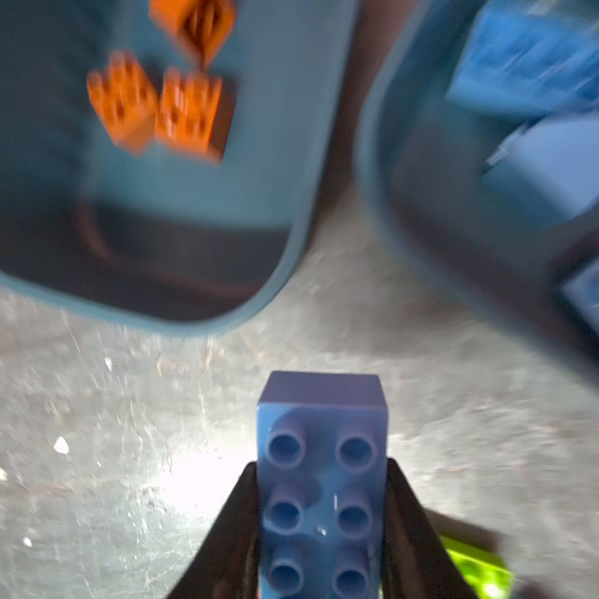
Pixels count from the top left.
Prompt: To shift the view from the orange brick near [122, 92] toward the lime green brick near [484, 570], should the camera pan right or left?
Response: right

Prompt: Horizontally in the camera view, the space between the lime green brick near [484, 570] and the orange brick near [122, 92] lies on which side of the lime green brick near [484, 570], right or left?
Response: left

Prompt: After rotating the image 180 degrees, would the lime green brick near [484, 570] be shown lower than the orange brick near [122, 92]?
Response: no

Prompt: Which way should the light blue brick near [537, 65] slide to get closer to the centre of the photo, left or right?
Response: left

